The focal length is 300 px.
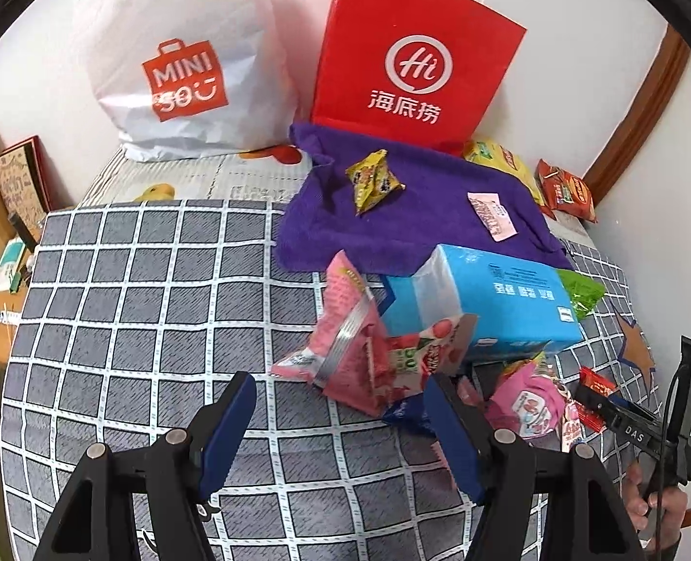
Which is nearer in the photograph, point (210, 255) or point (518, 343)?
point (518, 343)

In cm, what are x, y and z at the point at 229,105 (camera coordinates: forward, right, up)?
(27.4, -12.7, 19.8)

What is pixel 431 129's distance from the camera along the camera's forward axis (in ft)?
1.199

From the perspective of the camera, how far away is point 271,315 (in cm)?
22.0

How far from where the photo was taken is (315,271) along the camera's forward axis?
255 millimetres

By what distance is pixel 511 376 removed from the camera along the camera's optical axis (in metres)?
0.170

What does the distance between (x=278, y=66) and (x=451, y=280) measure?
0.299 meters

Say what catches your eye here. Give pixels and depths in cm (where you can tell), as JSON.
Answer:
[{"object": "purple cloth", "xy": [422, 216], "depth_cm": 33.6}, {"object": "red paper bag", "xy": [413, 60], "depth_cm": 28.5}, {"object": "blue tissue pack", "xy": [485, 297], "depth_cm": 20.6}, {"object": "small pink packet", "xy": [490, 208], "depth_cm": 35.7}, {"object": "yellow snack packet", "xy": [372, 181], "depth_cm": 28.1}, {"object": "white MINISO bag", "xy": [184, 64]}]

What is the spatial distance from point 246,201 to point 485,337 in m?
0.242

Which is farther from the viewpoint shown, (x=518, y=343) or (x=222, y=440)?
(x=518, y=343)

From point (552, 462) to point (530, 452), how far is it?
1.1 cm

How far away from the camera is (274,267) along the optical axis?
0.244m

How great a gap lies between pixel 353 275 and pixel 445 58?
308 millimetres

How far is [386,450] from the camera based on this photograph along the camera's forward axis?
17.7 centimetres

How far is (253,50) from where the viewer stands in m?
0.227

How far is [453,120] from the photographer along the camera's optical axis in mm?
353

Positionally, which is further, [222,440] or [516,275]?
[516,275]

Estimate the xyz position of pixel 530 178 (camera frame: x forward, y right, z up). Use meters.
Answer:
(0.460, 0.346, 0.197)
